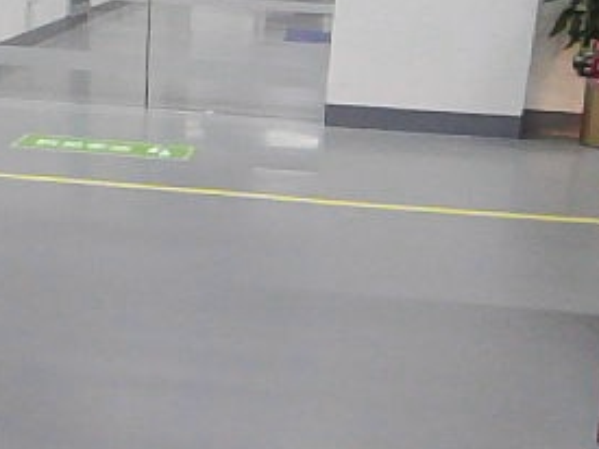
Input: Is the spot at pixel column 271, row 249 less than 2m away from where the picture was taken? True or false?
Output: False
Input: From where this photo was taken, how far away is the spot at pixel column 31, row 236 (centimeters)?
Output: Its depth is about 330.7cm.
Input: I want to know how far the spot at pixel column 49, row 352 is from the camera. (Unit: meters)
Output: Depth: 2.483m.
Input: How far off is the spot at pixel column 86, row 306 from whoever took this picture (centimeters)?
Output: Estimated at 278.3cm.
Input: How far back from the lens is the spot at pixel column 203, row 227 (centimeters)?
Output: The depth is 352.6cm.
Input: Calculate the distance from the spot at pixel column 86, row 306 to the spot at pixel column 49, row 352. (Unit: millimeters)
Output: I get 313mm.
